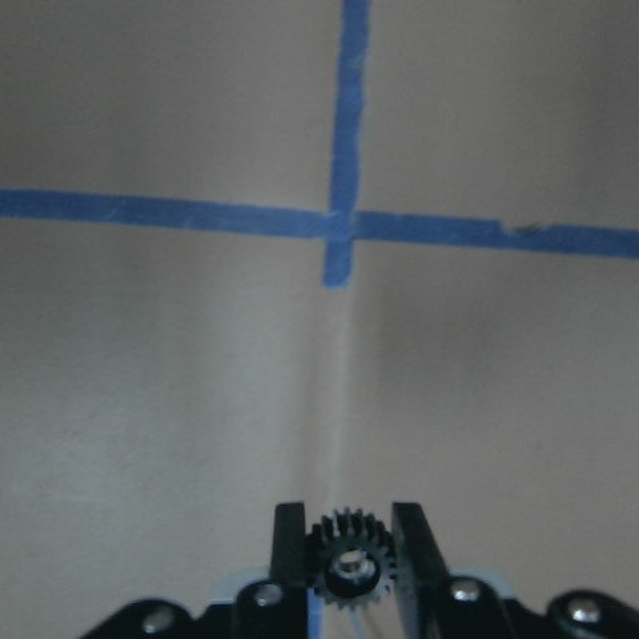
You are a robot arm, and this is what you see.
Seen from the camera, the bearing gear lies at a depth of 13.3 cm.
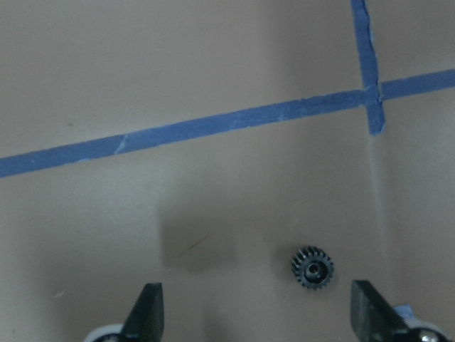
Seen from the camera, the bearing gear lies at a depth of 18.6 cm.
